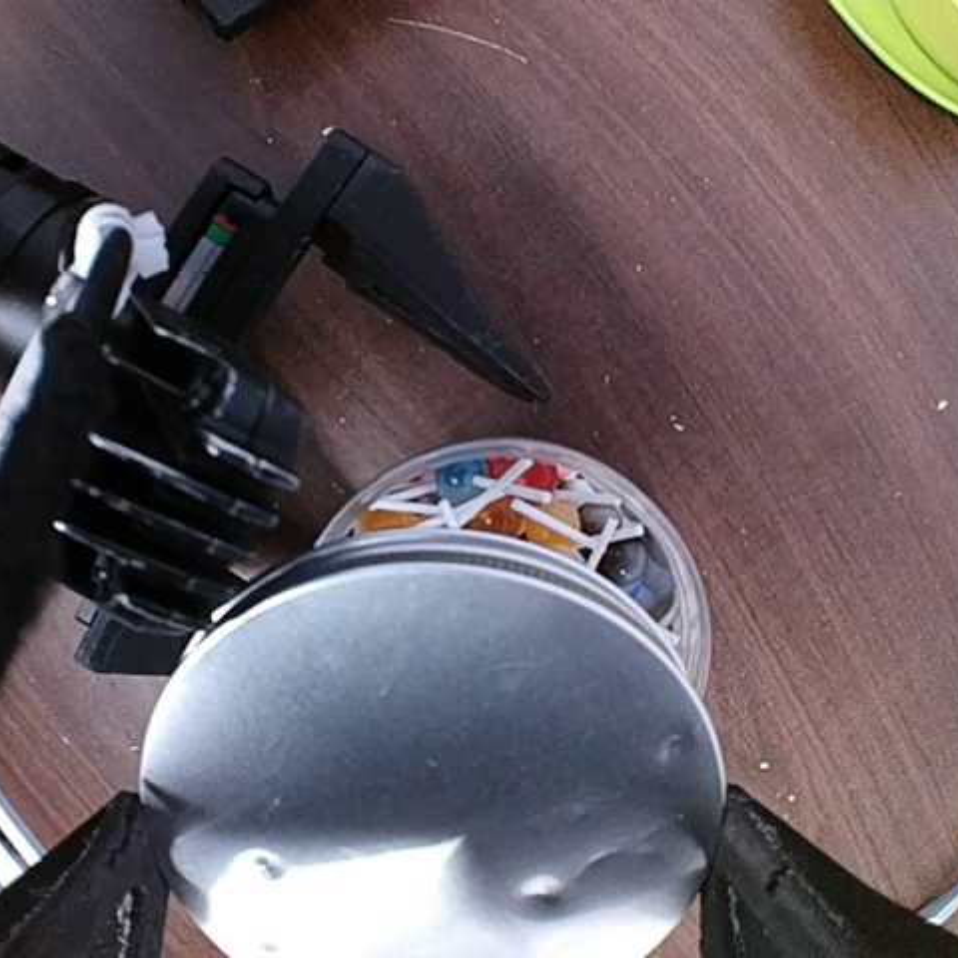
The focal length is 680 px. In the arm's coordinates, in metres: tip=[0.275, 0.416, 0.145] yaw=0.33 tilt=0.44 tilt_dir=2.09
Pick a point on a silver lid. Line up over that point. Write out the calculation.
Silver lid: pixel (424, 749)
Going straight down, the gripper lands at: (429, 837)
Error right in the picture ≈ 0.000 m
Error up in the picture ≈ 0.020 m
Picture right, in the arm's axes = (cos(yaw), sin(yaw)) = (cos(0.33), sin(0.33)) = (0.946, 0.324)
Picture up, in the arm's axes = (-sin(yaw), cos(yaw)) = (-0.324, 0.946)
Move = error right × picture right + error up × picture up = 0.000 × (0.946, 0.324) + 0.020 × (-0.324, 0.946) = (-0.006, 0.019) m
Target = tip + move = (0.275, 0.416) + (-0.006, 0.019) = (0.269, 0.435) m
Length of the move = √((-0.006)² + 0.019²) = 0.01992 m
Already lined up (within 0.02 m)? 0.01992 < 0.02, so yes
